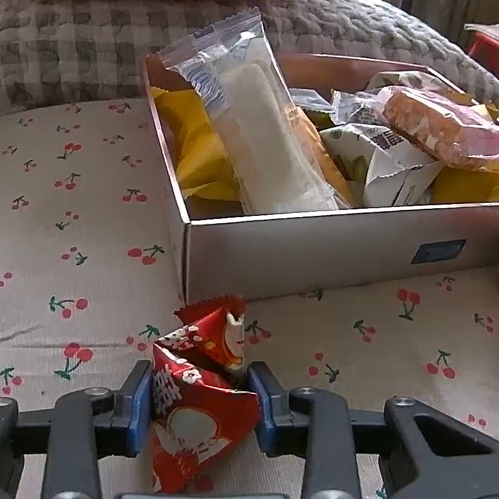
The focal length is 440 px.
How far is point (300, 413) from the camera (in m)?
0.104
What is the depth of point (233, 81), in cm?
18.9
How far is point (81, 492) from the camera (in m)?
0.063
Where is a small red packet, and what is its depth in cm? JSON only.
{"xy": [202, 415], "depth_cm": 13.2}
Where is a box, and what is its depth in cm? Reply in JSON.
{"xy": [255, 256], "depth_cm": 17.5}
